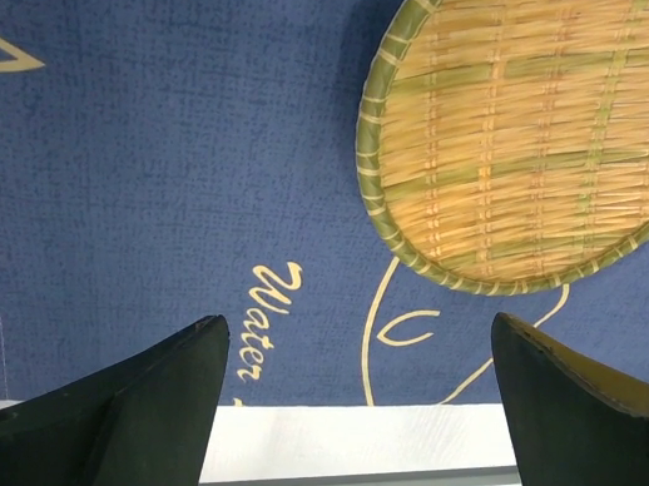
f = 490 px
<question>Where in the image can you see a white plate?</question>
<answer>I don't see the white plate anywhere in the frame.</answer>
